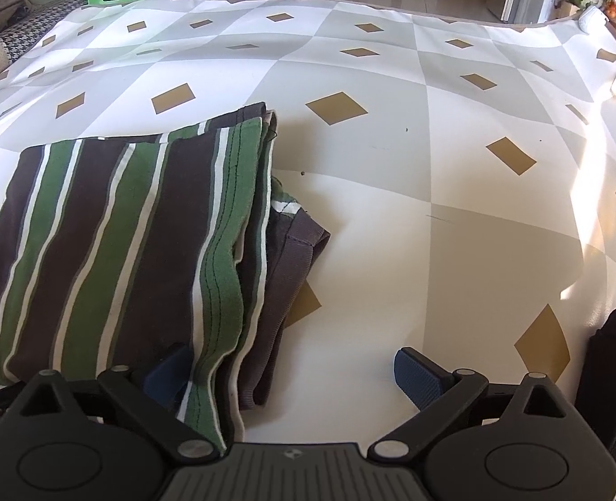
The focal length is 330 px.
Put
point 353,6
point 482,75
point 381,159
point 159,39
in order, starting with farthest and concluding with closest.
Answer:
point 353,6
point 159,39
point 482,75
point 381,159

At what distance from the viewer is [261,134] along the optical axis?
0.605 feet

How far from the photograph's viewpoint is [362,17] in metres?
0.552

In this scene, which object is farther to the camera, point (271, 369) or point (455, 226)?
point (455, 226)

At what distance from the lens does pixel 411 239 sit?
0.655 ft

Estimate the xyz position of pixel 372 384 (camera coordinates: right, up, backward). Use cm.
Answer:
(3.2, -6.4, -15.0)

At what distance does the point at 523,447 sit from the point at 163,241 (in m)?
0.182

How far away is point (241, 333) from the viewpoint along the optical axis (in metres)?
0.143

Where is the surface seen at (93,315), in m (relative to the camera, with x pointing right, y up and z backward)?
(-0.110, -0.032, -0.144)

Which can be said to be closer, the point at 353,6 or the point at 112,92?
the point at 112,92

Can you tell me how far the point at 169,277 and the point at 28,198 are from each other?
0.150 m

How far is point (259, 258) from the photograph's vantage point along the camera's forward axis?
0.162 metres

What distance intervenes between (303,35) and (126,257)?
1.586 feet

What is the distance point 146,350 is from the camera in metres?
0.140

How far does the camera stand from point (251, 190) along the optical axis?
6.79 inches

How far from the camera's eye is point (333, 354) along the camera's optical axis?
0.158 m

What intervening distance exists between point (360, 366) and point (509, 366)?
0.284 feet

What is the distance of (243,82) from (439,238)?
0.823 feet

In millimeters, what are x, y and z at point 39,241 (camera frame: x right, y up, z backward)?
(-182, 9, -173)

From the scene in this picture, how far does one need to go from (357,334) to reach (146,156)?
17.9 cm

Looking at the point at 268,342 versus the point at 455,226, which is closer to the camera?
the point at 268,342

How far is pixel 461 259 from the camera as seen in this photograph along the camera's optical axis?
192 millimetres

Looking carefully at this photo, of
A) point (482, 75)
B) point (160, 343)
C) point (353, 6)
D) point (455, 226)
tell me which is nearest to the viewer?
point (160, 343)
